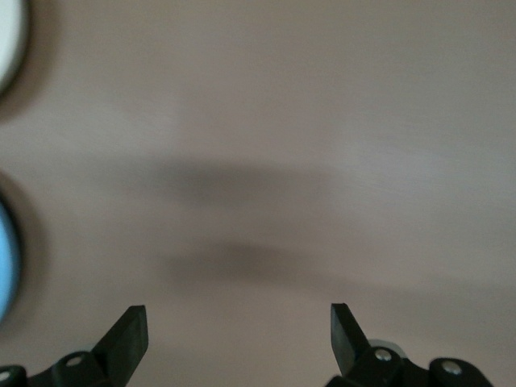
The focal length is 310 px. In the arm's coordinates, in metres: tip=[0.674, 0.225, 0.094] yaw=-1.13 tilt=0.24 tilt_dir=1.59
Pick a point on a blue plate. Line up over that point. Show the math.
Blue plate: at (10, 242)
Spot straight below the gripper: (272, 263)
Error right in the image ≈ -0.253 m
Error up in the image ≈ 0.013 m
Image right, in the arm's axes = (cos(yaw), sin(yaw)) = (cos(-1.13), sin(-1.13)) = (0.427, -0.904)
Image up, in the arm's axes = (-sin(yaw), cos(yaw)) = (0.904, 0.427)
Move = error right × image right + error up × image up = -0.253 × (0.427, -0.904) + 0.013 × (0.904, 0.427) = (-0.096, 0.234) m
Goal = tip + move = (0.674, 0.225) + (-0.096, 0.234) = (0.578, 0.459) m
Length of the move = √((-0.096)² + 0.234²) = 0.253 m
Already lined up (within 0.02 m)? 0.253 ≥ 0.02, so no
